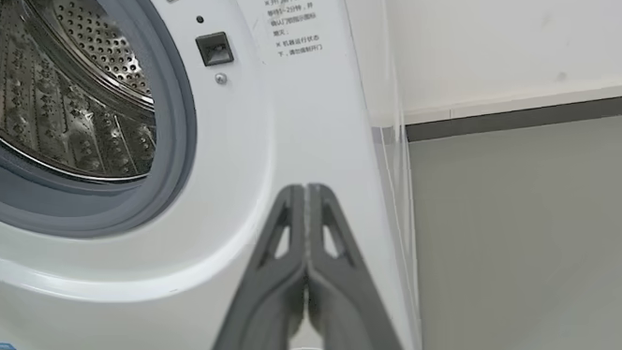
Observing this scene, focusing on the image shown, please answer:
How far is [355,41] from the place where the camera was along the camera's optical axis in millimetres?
300

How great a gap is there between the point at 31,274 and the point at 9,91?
31.9 cm

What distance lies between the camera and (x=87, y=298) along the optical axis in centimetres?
51.3

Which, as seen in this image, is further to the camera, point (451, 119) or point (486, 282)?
point (451, 119)

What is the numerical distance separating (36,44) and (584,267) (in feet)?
3.041

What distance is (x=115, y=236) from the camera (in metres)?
0.471

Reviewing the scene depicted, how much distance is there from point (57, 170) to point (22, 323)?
208mm

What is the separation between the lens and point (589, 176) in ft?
2.625

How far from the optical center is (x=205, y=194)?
415 mm

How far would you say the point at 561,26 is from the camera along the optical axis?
0.827 meters

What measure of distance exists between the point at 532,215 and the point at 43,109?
82.0 centimetres

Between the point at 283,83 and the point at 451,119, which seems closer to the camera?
the point at 283,83

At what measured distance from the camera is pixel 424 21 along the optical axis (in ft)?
2.843

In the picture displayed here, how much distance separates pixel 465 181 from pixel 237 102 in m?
0.638

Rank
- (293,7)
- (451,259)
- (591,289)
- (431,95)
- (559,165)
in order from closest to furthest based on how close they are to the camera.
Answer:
(293,7) → (591,289) → (451,259) → (559,165) → (431,95)

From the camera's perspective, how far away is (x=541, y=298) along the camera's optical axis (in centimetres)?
64.2

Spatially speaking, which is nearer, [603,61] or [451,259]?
[451,259]

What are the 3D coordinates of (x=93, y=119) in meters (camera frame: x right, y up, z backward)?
(-0.371, 0.095, -0.766)

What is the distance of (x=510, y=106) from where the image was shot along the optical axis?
927 mm

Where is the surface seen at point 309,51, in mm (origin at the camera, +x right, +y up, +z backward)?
(-1, 80, -295)

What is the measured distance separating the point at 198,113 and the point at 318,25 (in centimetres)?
13.0

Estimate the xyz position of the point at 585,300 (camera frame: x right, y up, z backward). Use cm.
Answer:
(37.1, -17.0, -62.1)

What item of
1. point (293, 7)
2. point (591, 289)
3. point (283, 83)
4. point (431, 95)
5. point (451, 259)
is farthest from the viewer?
point (431, 95)
